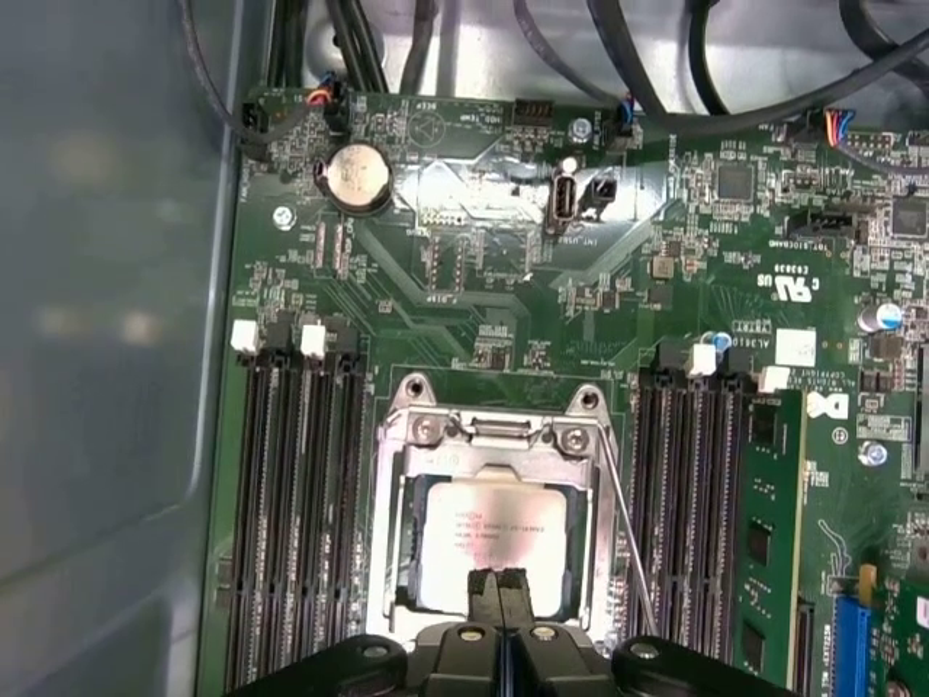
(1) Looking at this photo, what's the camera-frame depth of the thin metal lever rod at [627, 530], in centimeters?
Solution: 18.1 cm.
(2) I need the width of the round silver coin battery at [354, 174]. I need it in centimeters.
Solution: 2.2 cm.
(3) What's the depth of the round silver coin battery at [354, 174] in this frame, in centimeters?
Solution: 18.2 cm.
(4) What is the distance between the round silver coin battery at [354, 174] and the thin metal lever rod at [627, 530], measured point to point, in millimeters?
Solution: 142 mm.
